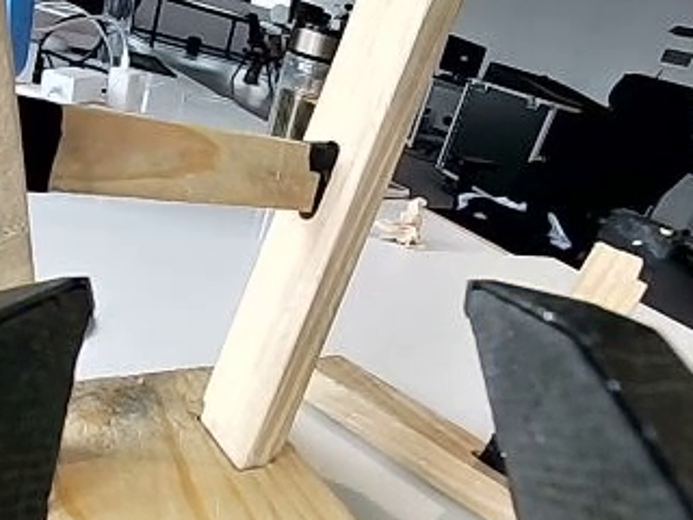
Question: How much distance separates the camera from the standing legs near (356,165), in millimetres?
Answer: about 231 mm

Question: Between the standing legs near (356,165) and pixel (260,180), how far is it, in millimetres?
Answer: about 35 mm

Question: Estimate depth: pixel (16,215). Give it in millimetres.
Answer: about 158 mm

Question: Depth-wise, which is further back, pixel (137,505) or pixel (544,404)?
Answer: pixel (137,505)

